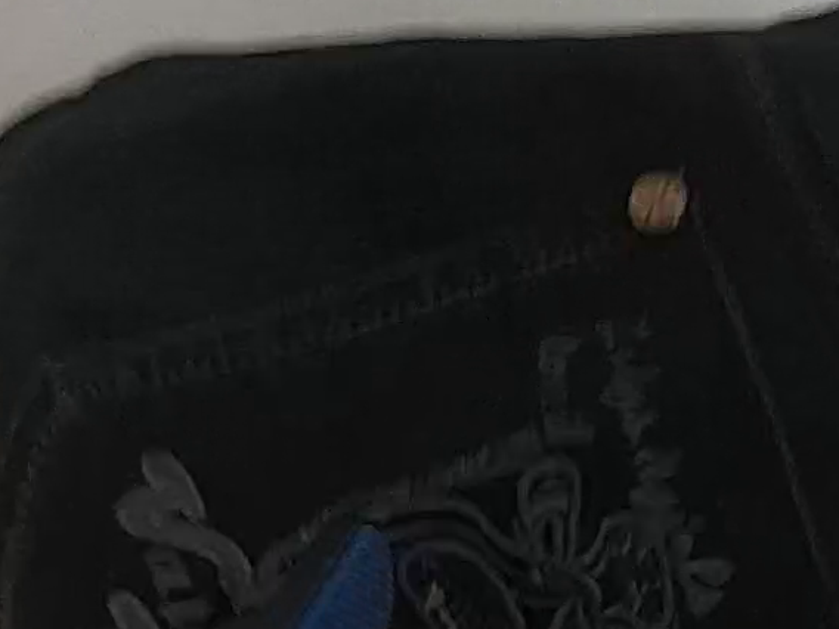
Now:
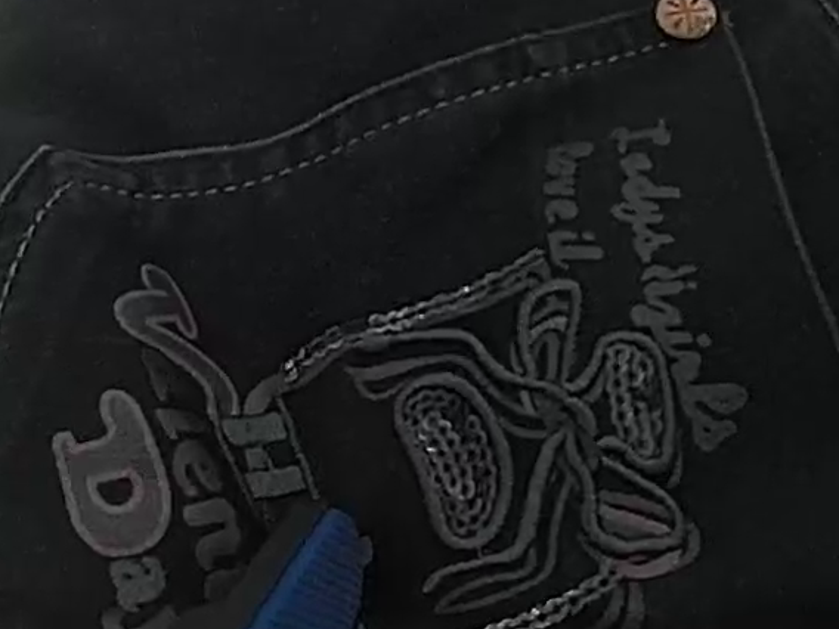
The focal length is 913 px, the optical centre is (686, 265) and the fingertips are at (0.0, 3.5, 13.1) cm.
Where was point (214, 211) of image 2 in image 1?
[216, 397]
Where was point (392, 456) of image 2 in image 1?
[404, 614]
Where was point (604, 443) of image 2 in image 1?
[610, 612]
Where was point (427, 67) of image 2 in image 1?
[413, 262]
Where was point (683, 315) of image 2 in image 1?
[677, 497]
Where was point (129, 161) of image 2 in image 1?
[132, 349]
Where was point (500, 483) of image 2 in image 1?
out of view
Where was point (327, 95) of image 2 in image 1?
[318, 283]
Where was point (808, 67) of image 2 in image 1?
[779, 255]
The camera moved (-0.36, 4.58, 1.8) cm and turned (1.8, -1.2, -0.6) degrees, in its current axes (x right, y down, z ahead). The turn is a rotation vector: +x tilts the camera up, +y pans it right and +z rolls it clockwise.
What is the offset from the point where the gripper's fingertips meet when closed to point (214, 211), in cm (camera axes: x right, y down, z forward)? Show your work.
Match in image 1: (216, 397)
Lens distortion: too large to triangulate
Estimated depth ≈ 13.5 cm
Right of the camera ≈ -7.7 cm
Down from the camera ≈ -0.9 cm
From the fingertips = (right, down, depth) − fingertips = (-7.7, -0.9, 13.5) − (0.0, 3.5, 13.1) = (-7.7, -4.4, 0.4) cm
Would closing now pinch that exact spot? no
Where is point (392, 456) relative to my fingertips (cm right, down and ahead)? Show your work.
Match in image 1: (404, 614)
Lens distortion: too large to triangulate
Estimated depth ≈ 12.2 cm
Right of the camera ≈ -4.1 cm
Down from the camera ≈ 2.7 cm
From the fingertips = (right, down, depth) − fingertips = (-4.1, 2.7, 12.2) − (0.0, 3.5, 13.1) = (-4.1, -0.8, -0.9) cm
Would closing now pinch that exact spot? maybe
